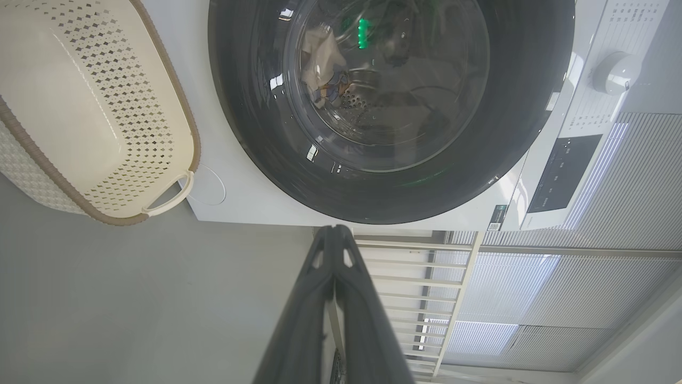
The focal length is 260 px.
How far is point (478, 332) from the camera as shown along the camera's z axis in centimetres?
175.8

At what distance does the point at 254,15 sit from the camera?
313mm

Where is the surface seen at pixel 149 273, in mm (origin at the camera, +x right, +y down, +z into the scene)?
(-365, 169, 484)

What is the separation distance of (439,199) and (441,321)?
1383mm

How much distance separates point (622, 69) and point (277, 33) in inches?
17.41

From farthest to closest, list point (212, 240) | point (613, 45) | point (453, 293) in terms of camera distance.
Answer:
point (453, 293) > point (212, 240) > point (613, 45)

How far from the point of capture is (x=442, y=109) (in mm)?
392

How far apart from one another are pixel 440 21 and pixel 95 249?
2.004 ft

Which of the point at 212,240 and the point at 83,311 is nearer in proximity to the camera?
the point at 83,311

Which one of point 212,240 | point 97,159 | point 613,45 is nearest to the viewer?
point 613,45

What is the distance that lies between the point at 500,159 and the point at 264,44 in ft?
1.18

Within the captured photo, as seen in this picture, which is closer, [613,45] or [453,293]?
[613,45]

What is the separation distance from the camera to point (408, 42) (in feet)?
1.27

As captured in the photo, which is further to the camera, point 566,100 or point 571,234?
point 571,234

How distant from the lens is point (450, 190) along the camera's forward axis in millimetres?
405

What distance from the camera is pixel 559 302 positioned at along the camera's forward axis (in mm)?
1496

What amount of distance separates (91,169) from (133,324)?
0.28 metres

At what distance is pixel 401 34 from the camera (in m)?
0.39

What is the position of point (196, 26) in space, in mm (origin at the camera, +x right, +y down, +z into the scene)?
(-201, -224, 353)

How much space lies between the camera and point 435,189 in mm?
411

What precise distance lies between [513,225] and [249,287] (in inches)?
30.88

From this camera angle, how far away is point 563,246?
4.288 ft

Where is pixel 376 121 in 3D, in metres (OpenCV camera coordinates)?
(0.063, -0.111, 0.450)
